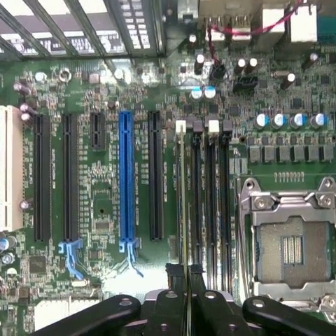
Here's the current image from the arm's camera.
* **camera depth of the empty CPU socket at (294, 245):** 19.3 cm
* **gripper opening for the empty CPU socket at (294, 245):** 4.7 cm
